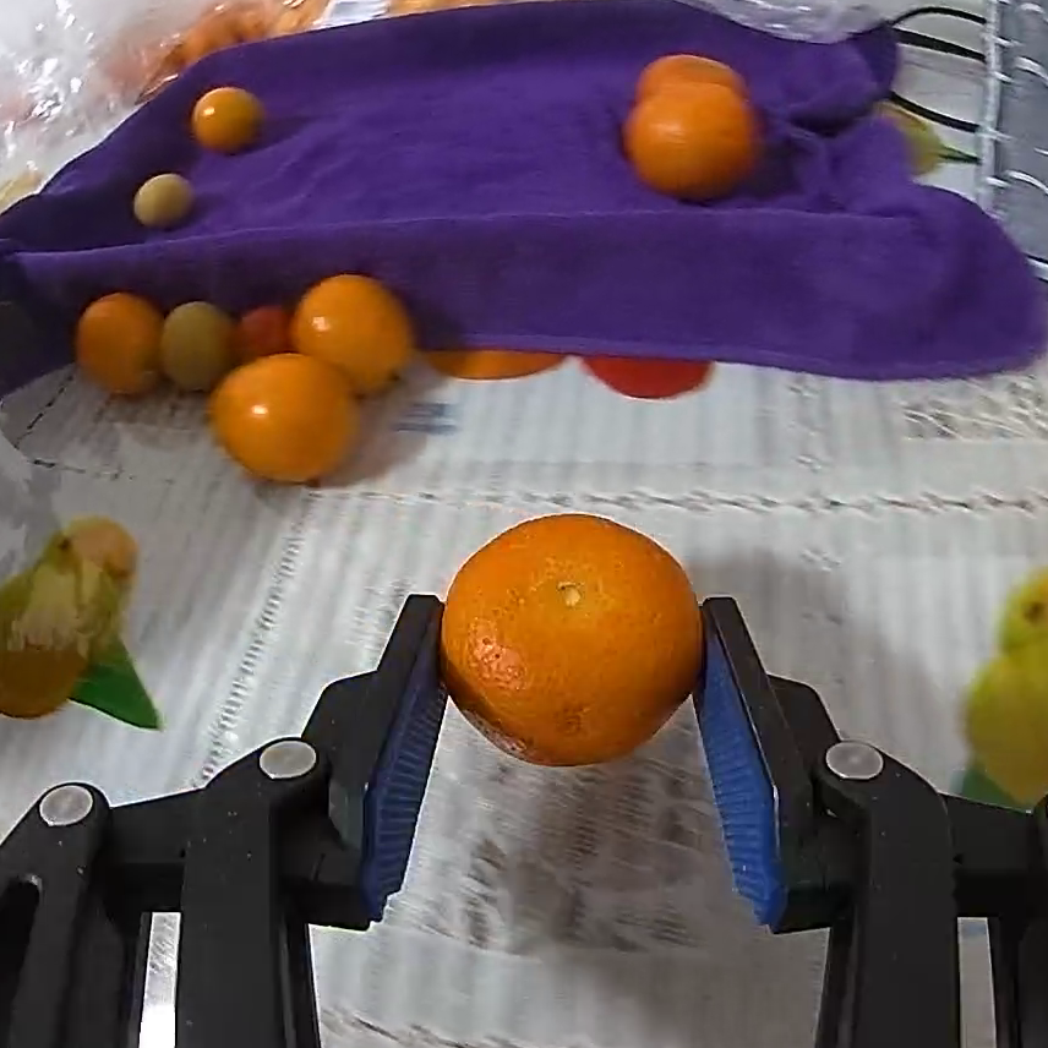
### Sliding the orange-yellow fruit @ (x=280, y=413) straight sideways in the image until it meets the large orange @ (x=572, y=639), which direction would it travel: right or left?
A: left B: right
B: right

### If a strip of tape covers one side edge of the picture far enough to hide the orange-yellow fruit @ (x=280, y=413) but not the large orange @ (x=572, y=639), which edge is it on: right or left?
A: left B: right
A: left

### Someone says the orange-yellow fruit @ (x=280, y=413) is nearer to the camera than the large orange @ (x=572, y=639). Are they right?
A: no B: yes
A: no

### Going from the bottom of the image toward the top, which do you get to later: the orange-yellow fruit @ (x=280, y=413) or the large orange @ (x=572, y=639)?
A: the orange-yellow fruit B: the large orange
A: the orange-yellow fruit

